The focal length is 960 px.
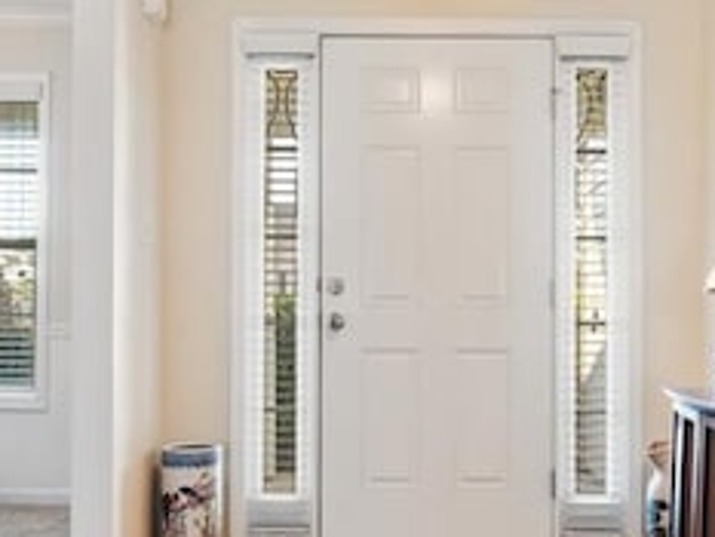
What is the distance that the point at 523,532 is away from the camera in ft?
12.9

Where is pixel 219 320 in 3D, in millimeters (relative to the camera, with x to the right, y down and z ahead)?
(-566, 221, 3994)

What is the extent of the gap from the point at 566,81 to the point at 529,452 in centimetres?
155

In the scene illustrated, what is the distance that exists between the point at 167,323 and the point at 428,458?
1.22 metres

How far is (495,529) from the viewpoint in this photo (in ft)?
12.9

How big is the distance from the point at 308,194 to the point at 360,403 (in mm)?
895

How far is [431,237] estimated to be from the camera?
399 cm

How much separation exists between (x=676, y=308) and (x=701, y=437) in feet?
4.19

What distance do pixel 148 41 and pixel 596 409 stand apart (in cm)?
235

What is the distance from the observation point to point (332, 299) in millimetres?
3993

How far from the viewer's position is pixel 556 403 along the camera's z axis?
156 inches

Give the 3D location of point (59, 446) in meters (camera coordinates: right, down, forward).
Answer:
(-1.55, 0.94, 5.04)

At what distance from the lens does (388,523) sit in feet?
13.0

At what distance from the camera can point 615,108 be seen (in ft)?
13.3

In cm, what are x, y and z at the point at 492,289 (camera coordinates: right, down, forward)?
(57, 9, 398)

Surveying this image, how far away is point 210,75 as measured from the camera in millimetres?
4045

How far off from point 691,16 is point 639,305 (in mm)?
1218

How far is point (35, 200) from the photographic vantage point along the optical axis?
204 inches
